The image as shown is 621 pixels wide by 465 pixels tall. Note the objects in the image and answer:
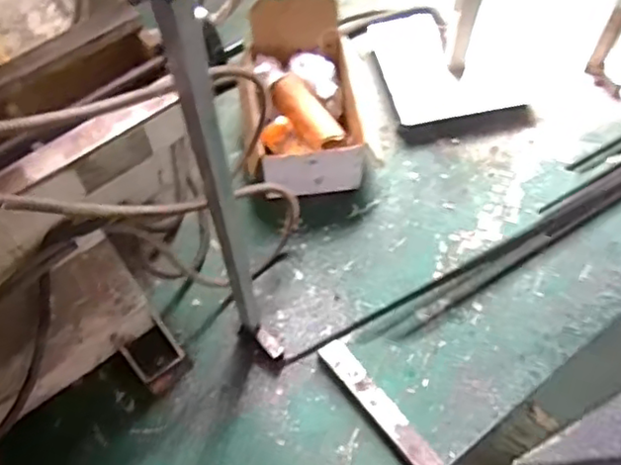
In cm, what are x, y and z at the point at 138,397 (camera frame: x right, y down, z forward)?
(-37.6, 36.1, 143.9)

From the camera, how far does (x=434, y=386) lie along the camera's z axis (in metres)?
1.498

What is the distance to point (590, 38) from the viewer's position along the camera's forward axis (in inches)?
77.76

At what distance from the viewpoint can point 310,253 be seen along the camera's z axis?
1.622 meters

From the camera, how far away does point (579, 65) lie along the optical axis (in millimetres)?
1918

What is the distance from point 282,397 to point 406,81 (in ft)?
3.023

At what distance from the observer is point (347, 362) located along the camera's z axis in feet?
4.847

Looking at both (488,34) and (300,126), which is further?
(488,34)

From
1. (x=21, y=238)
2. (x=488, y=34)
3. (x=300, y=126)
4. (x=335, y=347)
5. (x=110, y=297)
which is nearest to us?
(x=21, y=238)

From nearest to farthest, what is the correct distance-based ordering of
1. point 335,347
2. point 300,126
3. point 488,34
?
point 335,347 < point 300,126 < point 488,34

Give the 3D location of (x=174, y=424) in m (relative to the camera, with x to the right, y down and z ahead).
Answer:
(-0.297, 0.419, 1.434)

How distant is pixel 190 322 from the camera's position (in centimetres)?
154.4

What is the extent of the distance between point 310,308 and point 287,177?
317 millimetres

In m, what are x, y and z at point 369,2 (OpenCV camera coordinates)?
(0.181, -0.709, 2.033)

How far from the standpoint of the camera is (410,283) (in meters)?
1.596

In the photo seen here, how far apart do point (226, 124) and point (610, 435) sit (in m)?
1.201

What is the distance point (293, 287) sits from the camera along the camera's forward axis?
1.588 metres

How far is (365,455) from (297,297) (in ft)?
1.280

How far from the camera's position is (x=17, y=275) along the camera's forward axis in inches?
45.62

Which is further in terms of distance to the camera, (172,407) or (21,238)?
(172,407)

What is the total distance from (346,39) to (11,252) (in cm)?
104.8

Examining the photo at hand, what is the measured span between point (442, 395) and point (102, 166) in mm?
891
